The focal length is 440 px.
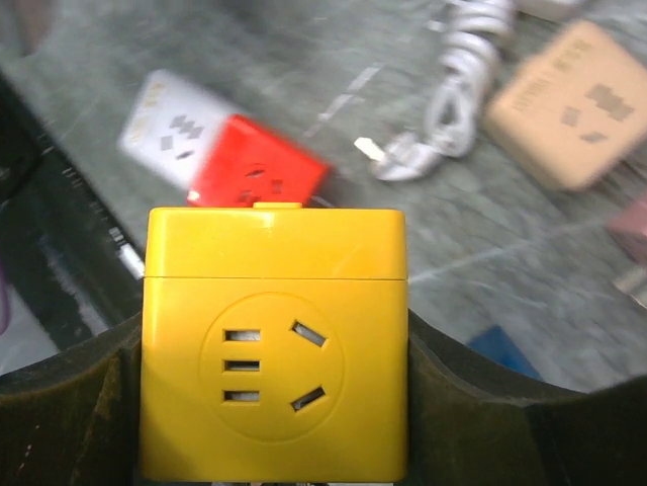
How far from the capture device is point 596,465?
42mm

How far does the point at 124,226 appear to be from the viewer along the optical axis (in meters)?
0.34

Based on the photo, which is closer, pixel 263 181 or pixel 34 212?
pixel 263 181

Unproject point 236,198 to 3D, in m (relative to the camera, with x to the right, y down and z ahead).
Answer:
(-0.049, -0.024, 0.240)

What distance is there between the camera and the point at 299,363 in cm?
9.2

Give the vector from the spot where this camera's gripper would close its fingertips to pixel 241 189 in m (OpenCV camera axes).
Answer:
(-0.032, -0.047, 0.090)

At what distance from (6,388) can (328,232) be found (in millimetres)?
63

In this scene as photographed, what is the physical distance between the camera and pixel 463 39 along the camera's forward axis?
0.763 ft

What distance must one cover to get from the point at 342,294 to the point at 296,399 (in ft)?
0.08

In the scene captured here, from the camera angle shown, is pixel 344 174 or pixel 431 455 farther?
pixel 344 174

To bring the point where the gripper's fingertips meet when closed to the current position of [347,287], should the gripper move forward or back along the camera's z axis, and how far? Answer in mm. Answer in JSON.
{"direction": "back", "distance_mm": 54}

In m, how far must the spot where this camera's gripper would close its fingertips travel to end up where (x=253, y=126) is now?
0.12

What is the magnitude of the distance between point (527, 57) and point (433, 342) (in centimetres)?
22.3

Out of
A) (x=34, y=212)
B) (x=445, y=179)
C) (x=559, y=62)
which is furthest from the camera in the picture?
(x=34, y=212)

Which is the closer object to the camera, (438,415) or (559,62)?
(438,415)

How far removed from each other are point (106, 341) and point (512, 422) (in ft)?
0.26

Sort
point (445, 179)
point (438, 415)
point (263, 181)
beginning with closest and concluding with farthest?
point (438, 415), point (263, 181), point (445, 179)

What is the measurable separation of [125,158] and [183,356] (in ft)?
0.93

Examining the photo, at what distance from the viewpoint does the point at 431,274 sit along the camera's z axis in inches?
11.10

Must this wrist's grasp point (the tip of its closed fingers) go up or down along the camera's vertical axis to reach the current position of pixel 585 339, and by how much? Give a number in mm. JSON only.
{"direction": "down", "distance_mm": 39}

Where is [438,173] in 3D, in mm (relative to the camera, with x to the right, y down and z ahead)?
(70, -43, 274)

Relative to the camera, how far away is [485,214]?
0.885 ft

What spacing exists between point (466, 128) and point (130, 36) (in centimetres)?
25.0

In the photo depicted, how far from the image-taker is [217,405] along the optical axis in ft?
0.30

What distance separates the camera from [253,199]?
0.24 m

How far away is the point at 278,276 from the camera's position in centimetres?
9.4

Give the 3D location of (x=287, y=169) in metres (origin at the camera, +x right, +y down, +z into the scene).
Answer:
(-0.020, -0.039, 0.234)
